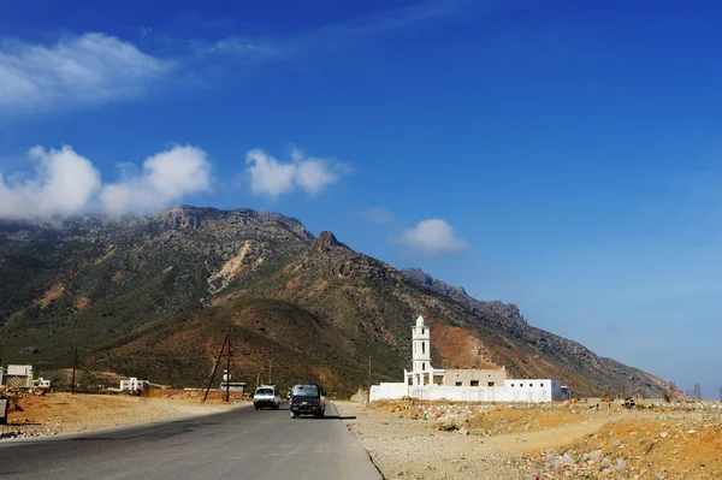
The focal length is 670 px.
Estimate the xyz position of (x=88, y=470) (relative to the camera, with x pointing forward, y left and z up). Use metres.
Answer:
(14.49, 5.93, -5.03)

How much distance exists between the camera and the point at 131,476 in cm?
1373

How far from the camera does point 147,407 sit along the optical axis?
165ft

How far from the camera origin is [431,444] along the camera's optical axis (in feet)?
81.9

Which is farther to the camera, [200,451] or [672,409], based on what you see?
[672,409]

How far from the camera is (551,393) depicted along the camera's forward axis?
64.0 meters

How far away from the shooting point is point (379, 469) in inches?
668

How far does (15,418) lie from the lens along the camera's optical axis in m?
33.2

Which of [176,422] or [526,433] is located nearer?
[526,433]

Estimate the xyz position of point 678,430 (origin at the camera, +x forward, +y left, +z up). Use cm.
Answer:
(1727, -822, -493)

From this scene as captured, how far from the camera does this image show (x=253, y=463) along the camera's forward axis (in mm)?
16625

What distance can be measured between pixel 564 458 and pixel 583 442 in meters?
1.30

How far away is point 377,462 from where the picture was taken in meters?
18.6

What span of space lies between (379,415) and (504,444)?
25.4 m

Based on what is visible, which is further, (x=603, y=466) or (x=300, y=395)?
(x=300, y=395)

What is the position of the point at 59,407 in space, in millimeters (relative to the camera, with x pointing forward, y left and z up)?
(40750, 18449, -10237)

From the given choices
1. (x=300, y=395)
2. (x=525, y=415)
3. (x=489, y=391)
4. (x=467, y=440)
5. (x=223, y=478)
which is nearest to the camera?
(x=223, y=478)

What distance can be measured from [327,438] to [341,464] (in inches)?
337

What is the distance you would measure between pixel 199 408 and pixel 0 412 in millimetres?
29087

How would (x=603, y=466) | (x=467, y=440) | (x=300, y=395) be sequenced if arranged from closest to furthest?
1. (x=603, y=466)
2. (x=467, y=440)
3. (x=300, y=395)

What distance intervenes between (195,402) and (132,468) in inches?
2115

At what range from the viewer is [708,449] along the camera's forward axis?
49.9 feet

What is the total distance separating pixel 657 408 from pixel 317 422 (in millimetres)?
23190
